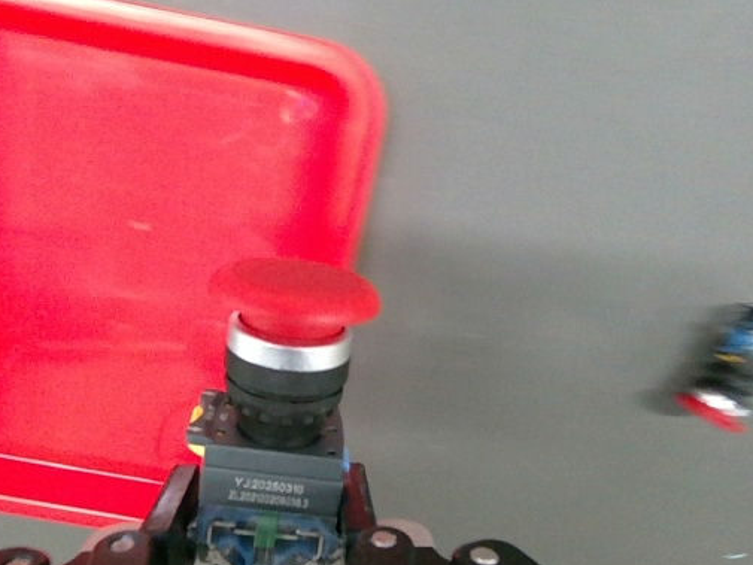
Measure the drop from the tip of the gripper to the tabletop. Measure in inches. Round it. I'd estimate 8 inches.
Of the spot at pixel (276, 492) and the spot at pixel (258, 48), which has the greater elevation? It's the spot at pixel (276, 492).
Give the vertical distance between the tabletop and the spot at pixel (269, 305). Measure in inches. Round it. Its height is 9 inches.
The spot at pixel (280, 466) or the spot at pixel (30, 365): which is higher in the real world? It's the spot at pixel (280, 466).
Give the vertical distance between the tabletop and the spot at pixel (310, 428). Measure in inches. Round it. Its height is 9 inches.
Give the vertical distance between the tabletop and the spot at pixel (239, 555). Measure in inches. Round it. Its height is 9 inches.
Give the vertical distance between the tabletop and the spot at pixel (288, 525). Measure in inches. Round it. It's 9 inches up.
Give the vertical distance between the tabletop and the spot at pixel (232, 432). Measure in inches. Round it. Its height is 9 inches.
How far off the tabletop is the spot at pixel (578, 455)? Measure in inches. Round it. Its height is 0 inches.
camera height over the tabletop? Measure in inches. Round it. It's 14 inches up.
